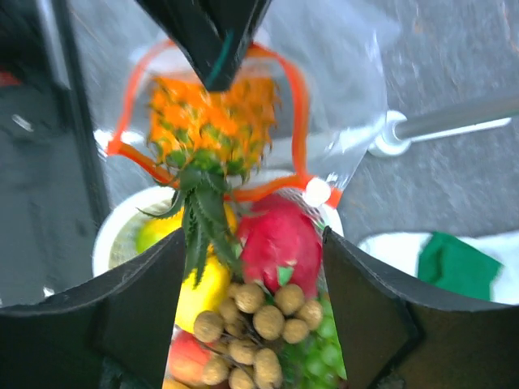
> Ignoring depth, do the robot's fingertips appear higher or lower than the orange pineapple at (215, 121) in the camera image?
The robot's fingertips are lower in the camera image.
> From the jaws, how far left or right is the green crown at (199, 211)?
4.2 cm left or so.
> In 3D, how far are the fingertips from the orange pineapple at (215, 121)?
I'd put it at 9.6 cm.
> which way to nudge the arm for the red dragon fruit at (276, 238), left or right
Pretty sure it's right.
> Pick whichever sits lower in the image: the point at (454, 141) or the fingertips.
In the image, the fingertips appear lower than the point at (454, 141).
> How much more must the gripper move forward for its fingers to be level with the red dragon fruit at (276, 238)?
Close to 8.6 cm.
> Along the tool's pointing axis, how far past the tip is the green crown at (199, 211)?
Around 6.4 cm to go.
